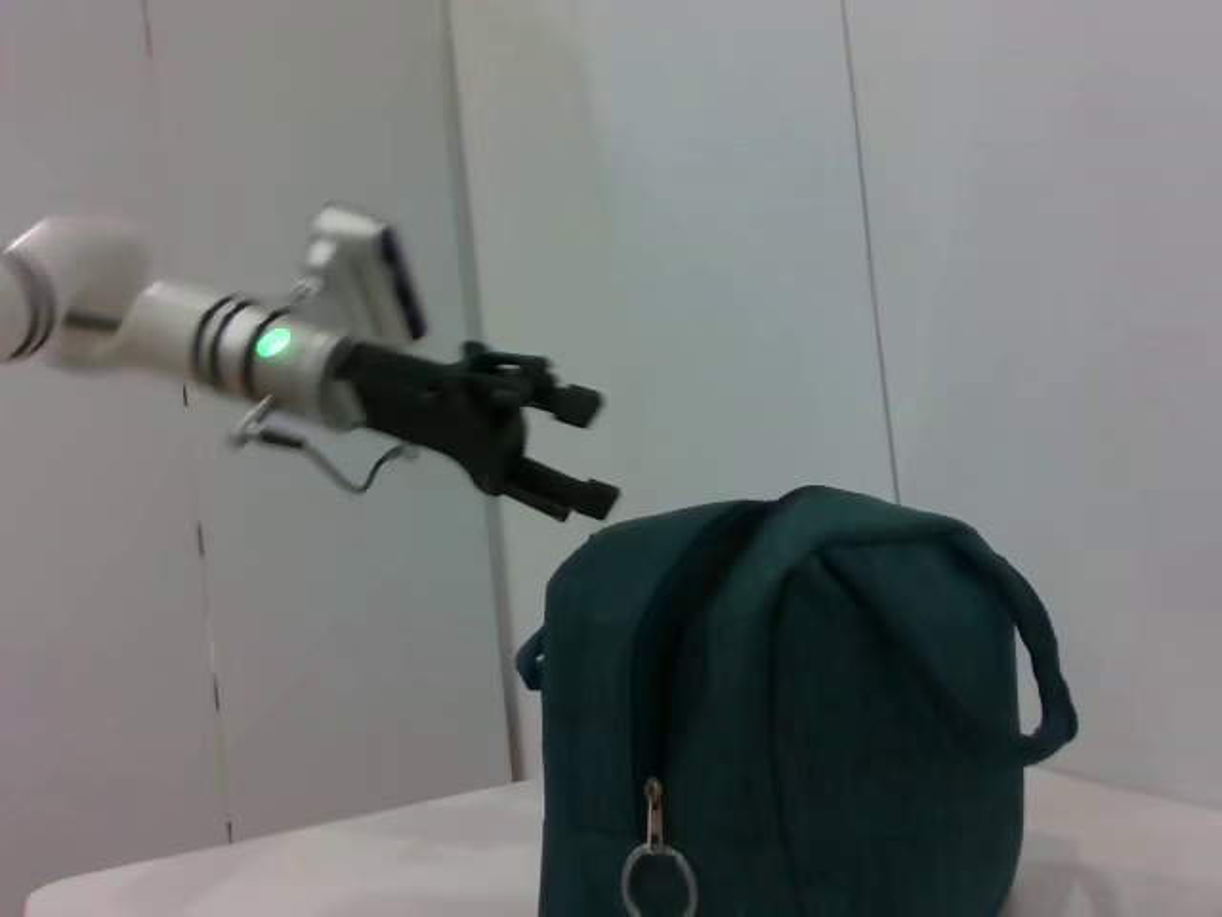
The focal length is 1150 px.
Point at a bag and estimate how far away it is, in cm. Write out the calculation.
Location: (791, 663)
Endpoints: (543, 702), (1070, 702)
Size in pixels = 1070 − 543 = 527 px
True size ≈ 21.7 cm
Depth = focal length × true size ÷ size in pixels = 1150 × 21.7 ÷ 527 = 47.4 cm
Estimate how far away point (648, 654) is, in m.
0.434
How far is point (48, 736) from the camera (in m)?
1.332
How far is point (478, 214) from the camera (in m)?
1.463
